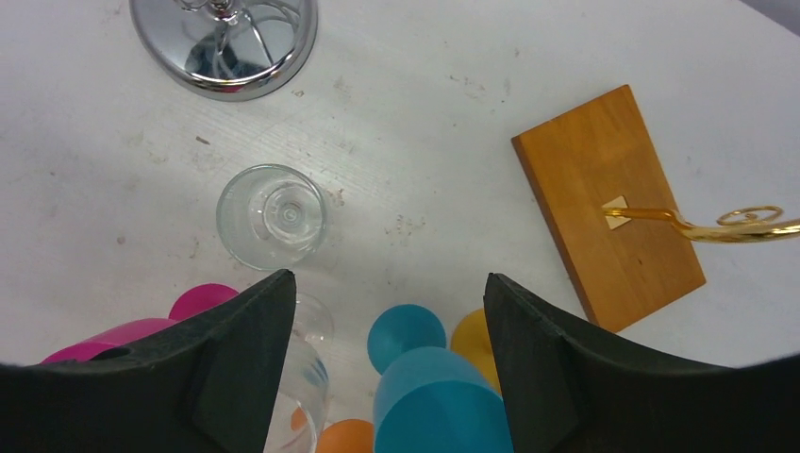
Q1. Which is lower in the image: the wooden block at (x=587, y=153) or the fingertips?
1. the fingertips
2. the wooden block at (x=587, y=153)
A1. 1. the fingertips

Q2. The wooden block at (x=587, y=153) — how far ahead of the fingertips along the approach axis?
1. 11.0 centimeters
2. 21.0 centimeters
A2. 2. 21.0 centimeters

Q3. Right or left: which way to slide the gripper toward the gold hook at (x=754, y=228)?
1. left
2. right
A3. 2. right

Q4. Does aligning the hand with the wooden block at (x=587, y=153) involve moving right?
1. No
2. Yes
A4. 2. Yes

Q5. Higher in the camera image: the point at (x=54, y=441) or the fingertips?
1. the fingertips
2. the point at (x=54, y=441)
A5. 1. the fingertips

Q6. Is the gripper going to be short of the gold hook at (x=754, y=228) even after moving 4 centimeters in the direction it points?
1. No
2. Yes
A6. 2. Yes

